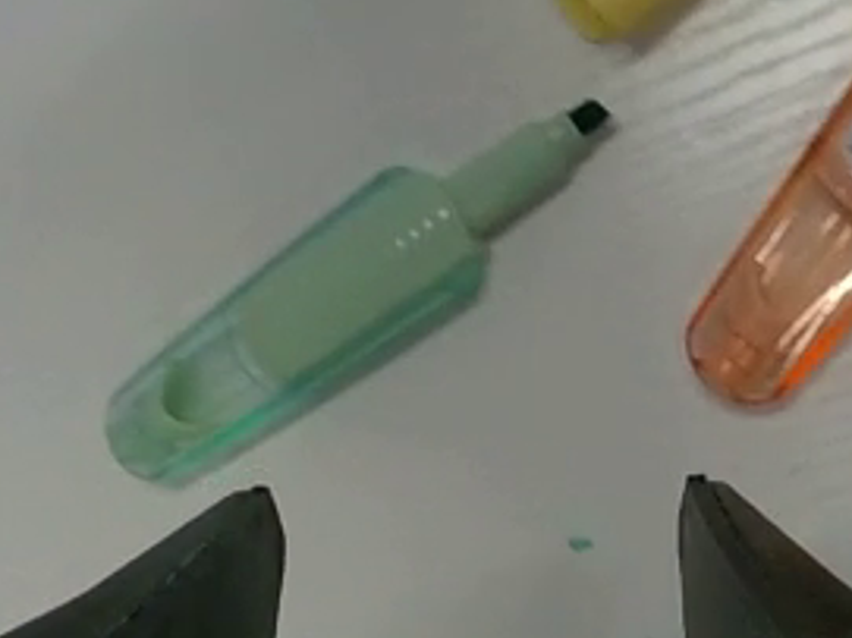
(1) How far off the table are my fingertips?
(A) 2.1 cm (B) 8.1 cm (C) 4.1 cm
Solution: B
